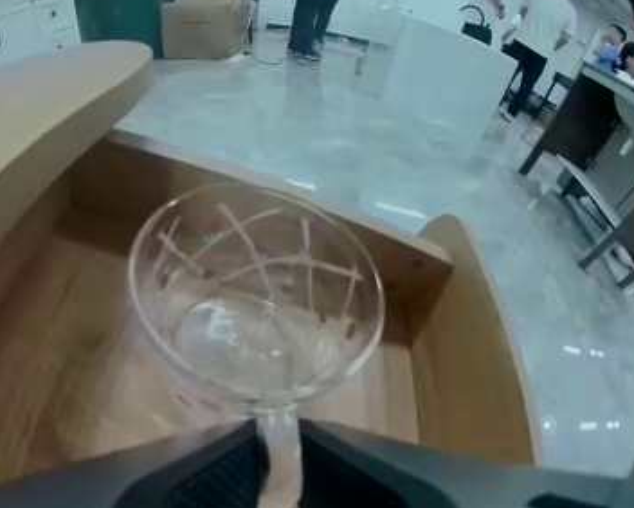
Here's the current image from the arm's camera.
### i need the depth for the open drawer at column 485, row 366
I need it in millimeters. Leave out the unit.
149

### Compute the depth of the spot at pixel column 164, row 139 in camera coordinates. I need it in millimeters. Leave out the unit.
918

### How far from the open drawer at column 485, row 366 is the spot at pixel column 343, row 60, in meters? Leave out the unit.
3.239

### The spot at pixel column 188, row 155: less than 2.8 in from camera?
no

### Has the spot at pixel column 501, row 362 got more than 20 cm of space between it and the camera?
no

